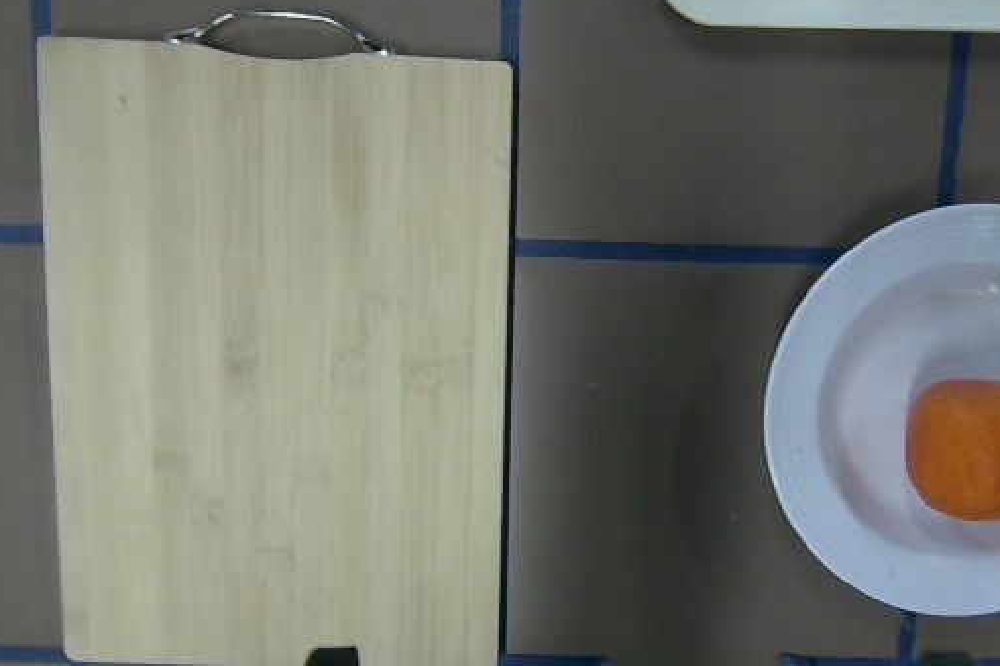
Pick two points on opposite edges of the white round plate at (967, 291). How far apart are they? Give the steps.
Real size ~ 22.7 cm
Edges: (967, 205), (967, 613)
Size in pixels = 613 - 205 = 408 px
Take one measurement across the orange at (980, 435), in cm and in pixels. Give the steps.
Real size ~ 7.3 cm
Edges: (980, 380), (980, 519)
Size in pixels = 519 - 380 = 139 px
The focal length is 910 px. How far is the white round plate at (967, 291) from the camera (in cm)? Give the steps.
Distance = focal length * real size / size in pixels = 910 * 22.7 / 408 = 50.6 cm
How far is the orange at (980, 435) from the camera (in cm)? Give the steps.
Distance = focal length * real size / size in pixels = 910 * 7.3 / 139 = 47.8 cm
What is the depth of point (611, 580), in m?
0.532
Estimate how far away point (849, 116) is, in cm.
49.6
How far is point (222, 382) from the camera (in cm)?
49.8
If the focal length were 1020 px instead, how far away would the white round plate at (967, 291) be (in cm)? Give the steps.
Distance = focal length * real size / size in pixels = 1020 * 22.7 / 408 = 56.8 cm
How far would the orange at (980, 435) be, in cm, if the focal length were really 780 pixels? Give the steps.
Distance = focal length * real size / size in pixels = 780 * 7.3 / 139 = 41.0 cm
